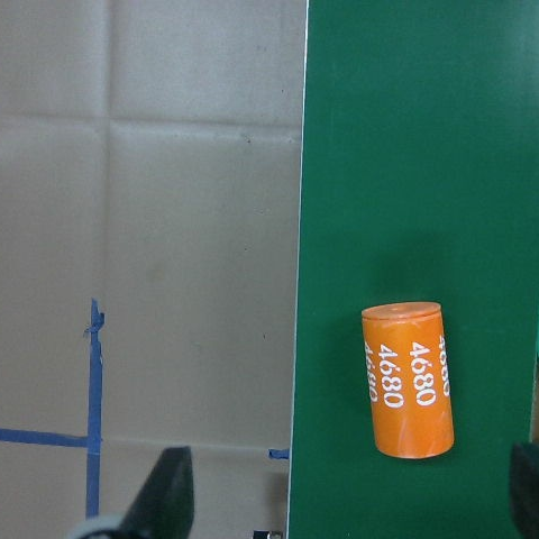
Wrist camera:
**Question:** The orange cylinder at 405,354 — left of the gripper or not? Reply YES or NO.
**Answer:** NO

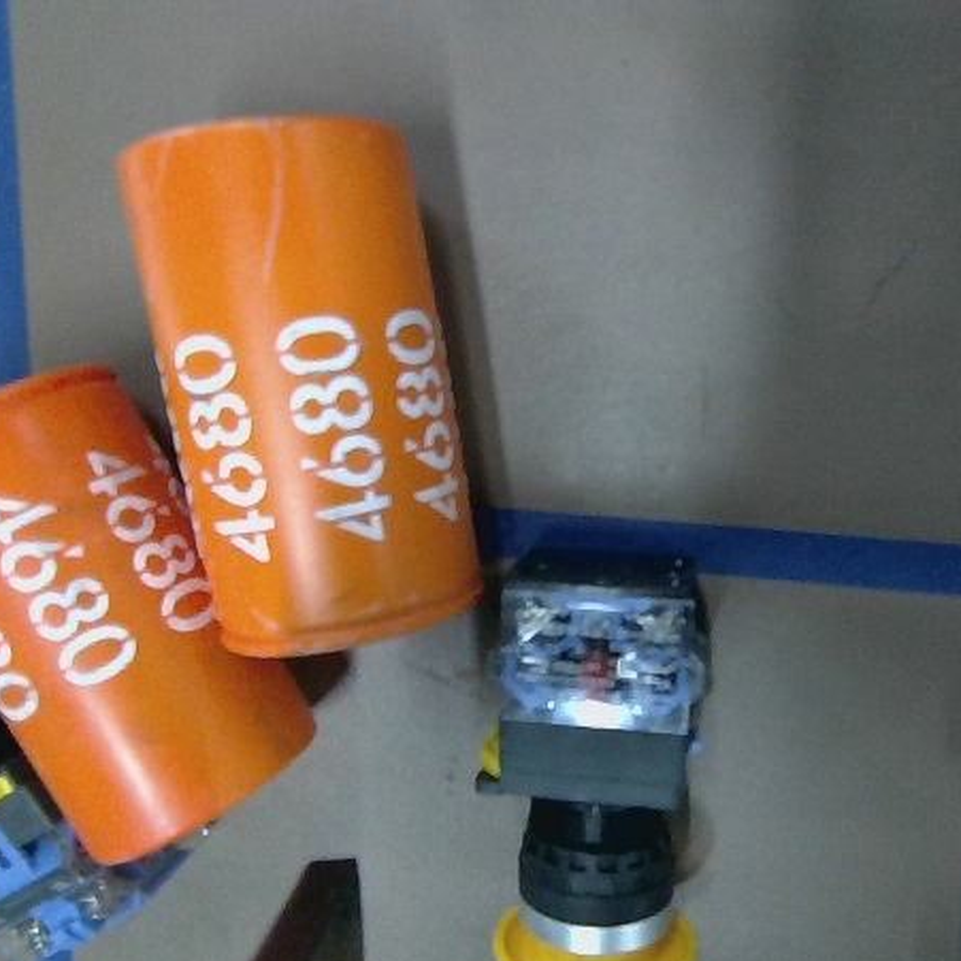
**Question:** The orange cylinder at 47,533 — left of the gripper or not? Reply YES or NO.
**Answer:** YES

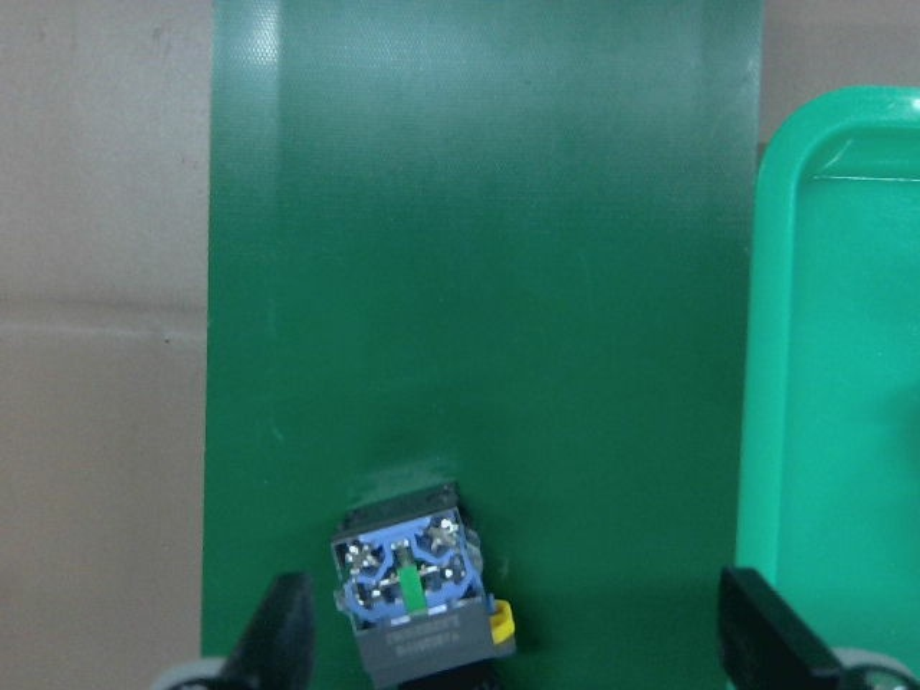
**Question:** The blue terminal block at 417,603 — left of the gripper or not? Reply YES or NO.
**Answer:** YES

